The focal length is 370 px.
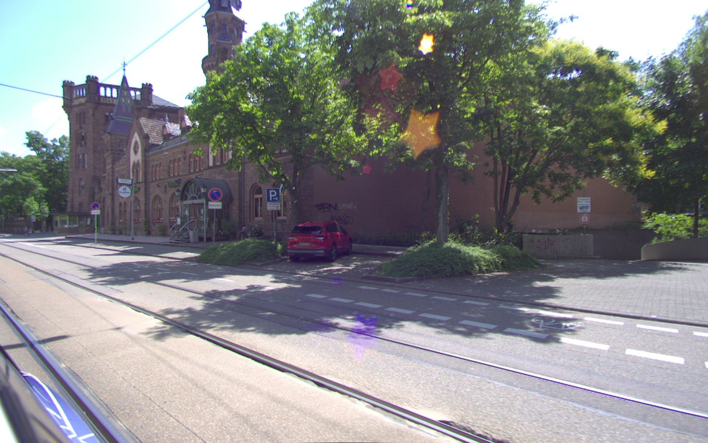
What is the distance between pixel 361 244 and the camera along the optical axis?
2198cm

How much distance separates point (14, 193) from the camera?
233ft

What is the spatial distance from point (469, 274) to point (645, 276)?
438 centimetres

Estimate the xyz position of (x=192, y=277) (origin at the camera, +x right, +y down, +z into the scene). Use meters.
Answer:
(-4.57, 1.61, 10.77)

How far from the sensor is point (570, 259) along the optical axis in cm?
1389

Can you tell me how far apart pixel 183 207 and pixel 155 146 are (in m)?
10.1

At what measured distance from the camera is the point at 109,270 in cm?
1278

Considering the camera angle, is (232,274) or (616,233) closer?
(232,274)

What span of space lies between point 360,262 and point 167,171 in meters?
26.5

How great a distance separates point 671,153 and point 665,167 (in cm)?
126

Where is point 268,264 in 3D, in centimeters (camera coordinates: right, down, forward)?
(-309, 165, 1419)

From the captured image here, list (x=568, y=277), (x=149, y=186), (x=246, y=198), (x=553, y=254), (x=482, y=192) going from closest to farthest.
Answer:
(x=568, y=277)
(x=553, y=254)
(x=246, y=198)
(x=482, y=192)
(x=149, y=186)

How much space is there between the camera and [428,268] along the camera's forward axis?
1000 centimetres

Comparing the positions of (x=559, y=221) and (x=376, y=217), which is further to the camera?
(x=559, y=221)

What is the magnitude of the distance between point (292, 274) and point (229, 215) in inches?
652

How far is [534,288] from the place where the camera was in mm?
8390

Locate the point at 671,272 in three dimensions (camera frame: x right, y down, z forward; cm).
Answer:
(915, 143, 1042)

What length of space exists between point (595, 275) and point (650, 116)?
316 inches

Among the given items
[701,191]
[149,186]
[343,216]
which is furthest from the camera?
[149,186]

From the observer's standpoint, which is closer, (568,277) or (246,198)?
(568,277)

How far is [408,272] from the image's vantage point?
997 centimetres

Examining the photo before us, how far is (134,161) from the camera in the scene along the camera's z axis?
3868cm

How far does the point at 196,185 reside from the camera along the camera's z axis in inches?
979
